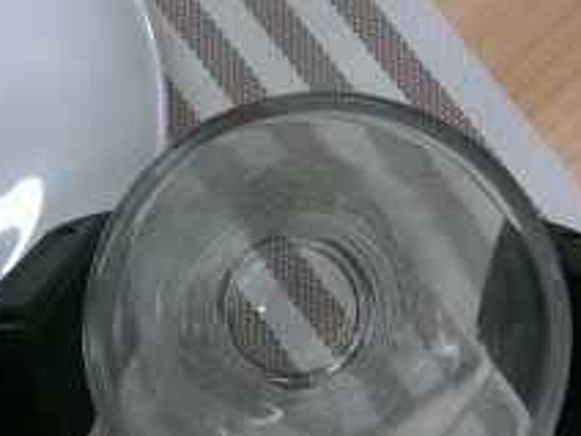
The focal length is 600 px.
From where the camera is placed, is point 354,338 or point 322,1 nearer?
point 354,338

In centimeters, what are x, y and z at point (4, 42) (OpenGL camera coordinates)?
(-9.3, 5.7, -18.9)

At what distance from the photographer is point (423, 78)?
0.644 ft

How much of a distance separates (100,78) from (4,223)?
5.5 cm

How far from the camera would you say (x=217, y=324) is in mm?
171

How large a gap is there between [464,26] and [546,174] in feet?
0.18

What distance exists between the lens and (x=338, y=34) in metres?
0.20

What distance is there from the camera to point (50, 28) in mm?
187

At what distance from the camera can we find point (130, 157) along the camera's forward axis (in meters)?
0.18

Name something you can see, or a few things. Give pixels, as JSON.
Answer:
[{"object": "drinking glass", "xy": [330, 324]}]

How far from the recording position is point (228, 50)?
0.20m

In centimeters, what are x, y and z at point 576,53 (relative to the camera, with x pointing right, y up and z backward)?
(9.2, 5.3, -19.9)

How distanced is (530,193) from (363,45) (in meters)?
0.07

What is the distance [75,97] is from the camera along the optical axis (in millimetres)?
185

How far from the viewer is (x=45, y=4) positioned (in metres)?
0.19

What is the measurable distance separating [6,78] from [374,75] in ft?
0.39
